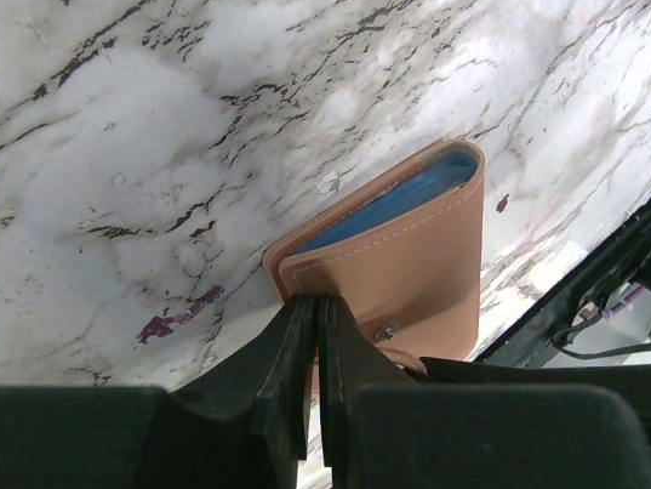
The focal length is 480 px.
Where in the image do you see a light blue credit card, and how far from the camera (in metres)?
(398, 200), 0.144 metres

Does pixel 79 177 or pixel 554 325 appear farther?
pixel 554 325

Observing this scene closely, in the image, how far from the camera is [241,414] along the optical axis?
0.210 feet

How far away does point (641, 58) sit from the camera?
0.687ft

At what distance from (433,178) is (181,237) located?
0.254ft

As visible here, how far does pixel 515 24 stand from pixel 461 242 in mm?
70

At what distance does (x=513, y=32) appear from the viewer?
0.479 feet

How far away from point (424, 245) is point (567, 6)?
9.5 centimetres

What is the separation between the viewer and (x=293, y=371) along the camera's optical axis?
102 millimetres

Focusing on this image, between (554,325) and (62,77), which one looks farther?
(554,325)

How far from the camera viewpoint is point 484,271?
238mm

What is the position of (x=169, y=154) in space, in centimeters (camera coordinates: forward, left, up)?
(10.2, 3.3, 1.9)

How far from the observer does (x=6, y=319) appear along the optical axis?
4.02 inches

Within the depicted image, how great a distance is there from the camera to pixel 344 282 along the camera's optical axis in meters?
0.144

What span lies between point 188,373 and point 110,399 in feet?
0.385

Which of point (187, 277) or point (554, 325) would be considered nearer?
point (187, 277)

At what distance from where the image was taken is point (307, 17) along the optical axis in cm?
10.3

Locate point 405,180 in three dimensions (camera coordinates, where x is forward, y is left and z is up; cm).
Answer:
(14.9, -2.5, 2.0)
